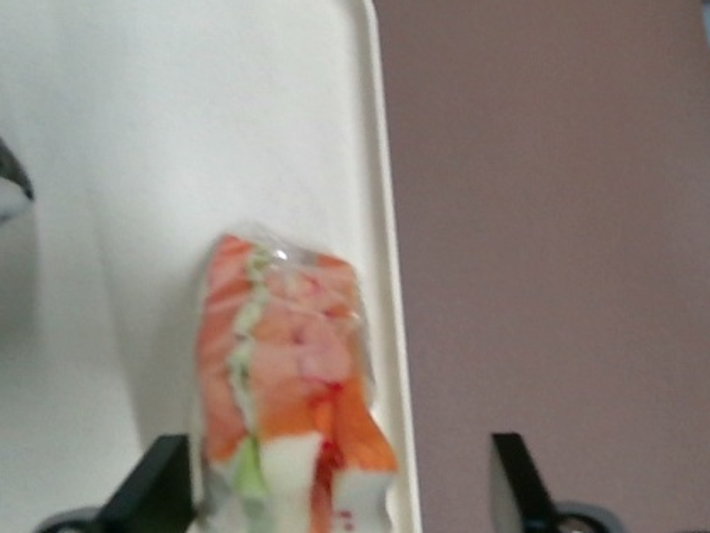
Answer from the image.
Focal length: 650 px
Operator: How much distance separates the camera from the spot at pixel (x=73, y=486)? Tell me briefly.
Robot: Roughly 8.6 inches from the viewpoint.
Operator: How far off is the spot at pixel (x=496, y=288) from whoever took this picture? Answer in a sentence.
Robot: The spot at pixel (x=496, y=288) sits about 10.6 inches away.
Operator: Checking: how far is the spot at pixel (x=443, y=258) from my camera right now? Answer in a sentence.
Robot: The spot at pixel (x=443, y=258) sits about 10.3 inches away.
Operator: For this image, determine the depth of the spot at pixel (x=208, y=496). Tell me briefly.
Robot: Roughly 5.8 inches from the viewpoint.
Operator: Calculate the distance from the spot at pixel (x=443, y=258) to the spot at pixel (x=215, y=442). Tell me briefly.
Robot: Best guess: 5.7 inches.
